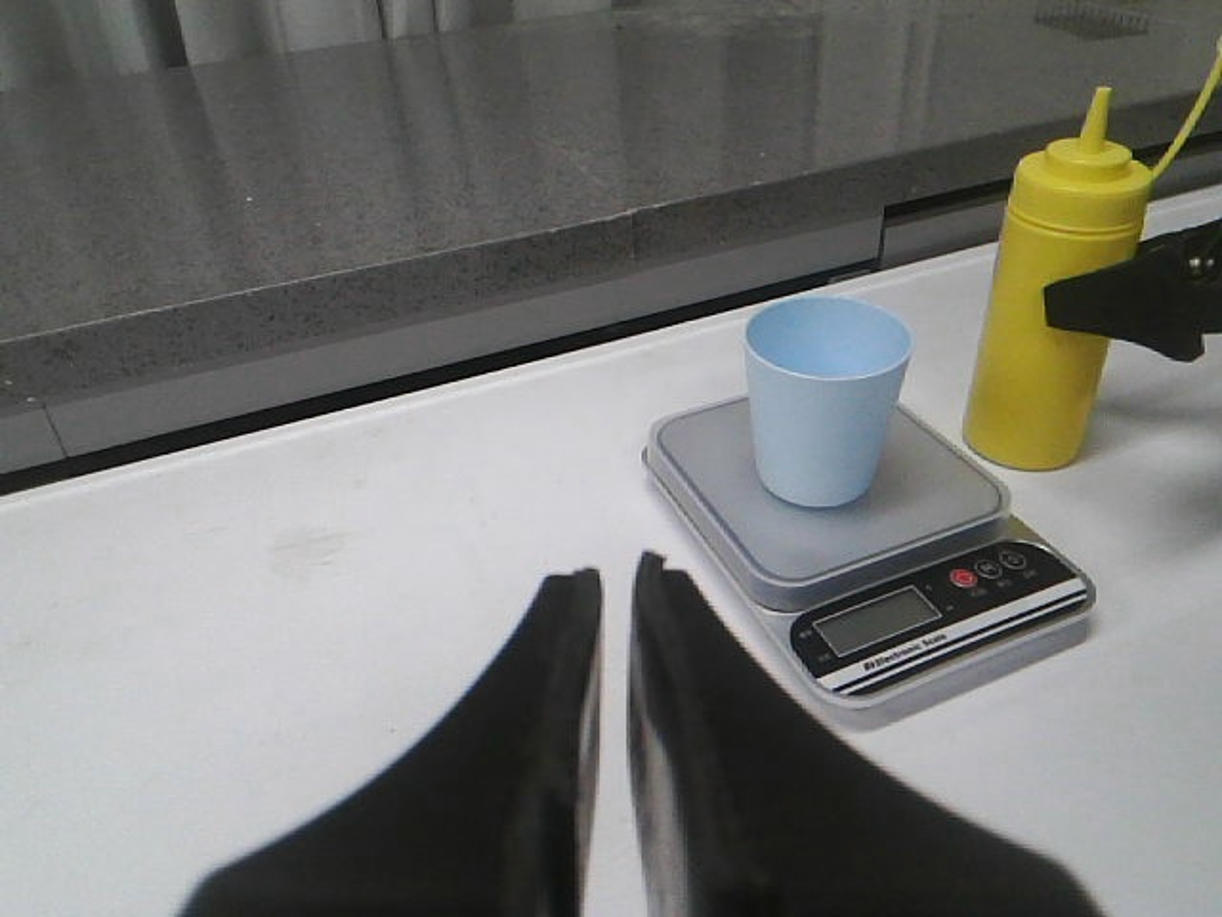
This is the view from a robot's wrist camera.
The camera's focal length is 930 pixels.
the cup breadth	0.067 meters
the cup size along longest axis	0.102 meters
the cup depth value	0.404 meters
